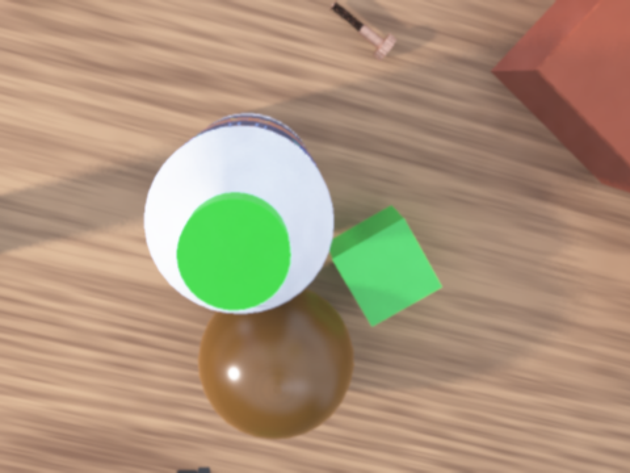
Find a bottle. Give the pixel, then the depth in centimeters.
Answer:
(236,224), 20.4 centimeters

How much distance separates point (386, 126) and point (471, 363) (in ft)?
0.401

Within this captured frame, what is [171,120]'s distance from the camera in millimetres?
349

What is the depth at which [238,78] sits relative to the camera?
347 mm

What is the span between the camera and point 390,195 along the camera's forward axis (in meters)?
0.361

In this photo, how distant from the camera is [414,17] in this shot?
13.63 inches

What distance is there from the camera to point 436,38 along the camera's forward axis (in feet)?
1.144

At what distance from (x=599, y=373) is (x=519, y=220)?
0.089 meters

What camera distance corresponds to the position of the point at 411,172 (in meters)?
0.360

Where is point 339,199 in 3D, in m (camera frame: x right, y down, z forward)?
(0.011, -0.017, 0.360)

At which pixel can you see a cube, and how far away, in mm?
(383,266), 332 mm

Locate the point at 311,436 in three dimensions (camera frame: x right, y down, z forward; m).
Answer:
(-0.002, 0.098, 0.383)

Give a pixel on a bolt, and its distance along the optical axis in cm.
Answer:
(365, 32), 33.8 cm

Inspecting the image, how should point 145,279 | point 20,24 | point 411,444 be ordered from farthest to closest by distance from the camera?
point 411,444, point 145,279, point 20,24

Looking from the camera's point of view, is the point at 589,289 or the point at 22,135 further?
the point at 589,289

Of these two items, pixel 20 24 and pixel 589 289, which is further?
pixel 589 289

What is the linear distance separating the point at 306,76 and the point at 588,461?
0.237m

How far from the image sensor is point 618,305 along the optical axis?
37.9 centimetres

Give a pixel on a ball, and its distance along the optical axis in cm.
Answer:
(277,367), 30.5 cm

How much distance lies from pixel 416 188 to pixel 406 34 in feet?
0.226

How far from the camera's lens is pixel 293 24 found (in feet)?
1.128
